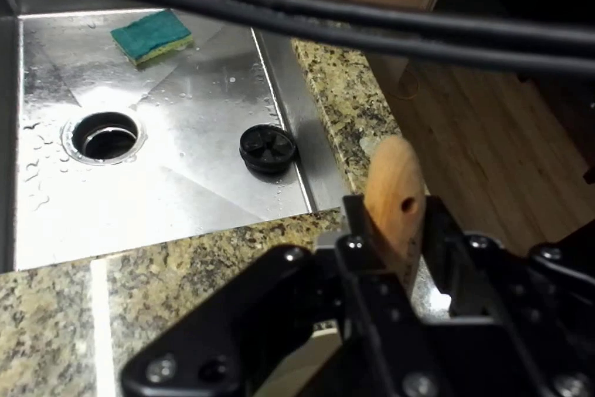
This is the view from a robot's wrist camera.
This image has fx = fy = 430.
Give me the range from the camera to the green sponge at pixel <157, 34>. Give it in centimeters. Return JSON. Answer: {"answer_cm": 72.4}
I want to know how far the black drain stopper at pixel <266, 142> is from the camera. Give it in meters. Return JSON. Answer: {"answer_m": 0.653}
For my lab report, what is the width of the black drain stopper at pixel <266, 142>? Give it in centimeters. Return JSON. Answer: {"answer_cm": 8.4}
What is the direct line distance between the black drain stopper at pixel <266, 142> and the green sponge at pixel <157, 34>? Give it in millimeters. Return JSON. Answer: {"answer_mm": 278}
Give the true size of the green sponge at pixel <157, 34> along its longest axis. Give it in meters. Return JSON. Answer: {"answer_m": 0.112}
